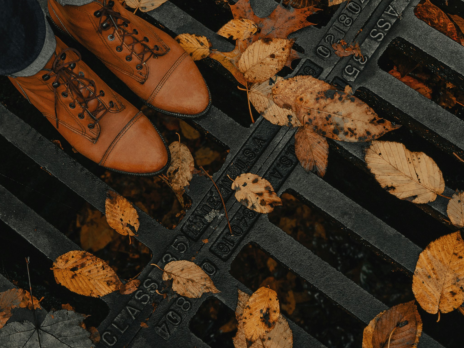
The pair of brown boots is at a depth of 68 centimetres.
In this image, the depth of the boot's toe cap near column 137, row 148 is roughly 69 centimetres.
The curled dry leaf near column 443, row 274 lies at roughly 66 centimetres from the camera.
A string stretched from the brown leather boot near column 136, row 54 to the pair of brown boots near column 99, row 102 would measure 7 centimetres.
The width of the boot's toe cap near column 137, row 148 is 8 centimetres.
